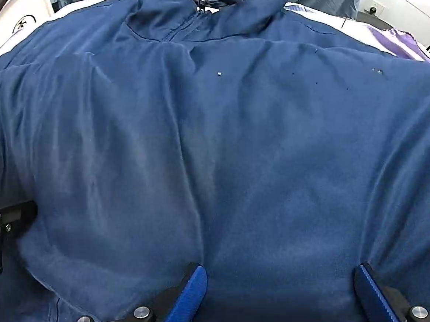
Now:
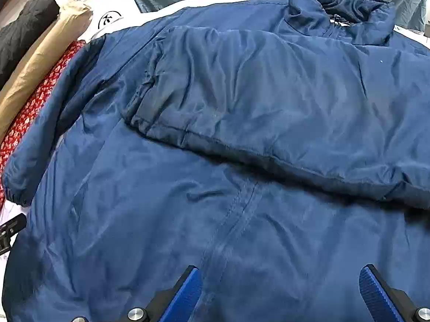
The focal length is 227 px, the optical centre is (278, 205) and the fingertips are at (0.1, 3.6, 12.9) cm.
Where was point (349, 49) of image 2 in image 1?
[176, 54]
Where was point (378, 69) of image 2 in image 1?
[210, 86]
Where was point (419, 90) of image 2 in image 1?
[285, 116]
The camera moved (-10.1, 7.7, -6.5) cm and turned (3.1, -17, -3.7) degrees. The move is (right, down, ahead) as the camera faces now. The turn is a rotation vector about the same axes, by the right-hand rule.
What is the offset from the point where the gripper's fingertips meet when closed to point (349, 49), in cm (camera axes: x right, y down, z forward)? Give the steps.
Match in image 1: (176, 54)
Lens distortion: too large to triangulate
Depth ≈ 19.6 cm
Right of the camera ≈ 7.8 cm
Down from the camera ≈ -17.1 cm
From the fingertips = (right, down, depth) − fingertips = (7.8, -17.1, 19.6) − (0.1, 3.6, 12.9) = (7.7, -20.7, 6.7) cm
If I closed now, would that point be between the fingertips? no
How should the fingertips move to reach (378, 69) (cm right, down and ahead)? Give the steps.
Match in image 1: (210, 86)
Lens distortion: too large to triangulate
Depth ≈ 18.8 cm
Right of the camera ≈ 10.4 cm
Down from the camera ≈ -14.2 cm
From the fingertips = (right, down, depth) − fingertips = (10.4, -14.2, 18.8) − (0.1, 3.6, 12.9) = (10.3, -17.8, 5.9) cm
If I closed now, would that point be between the fingertips? no
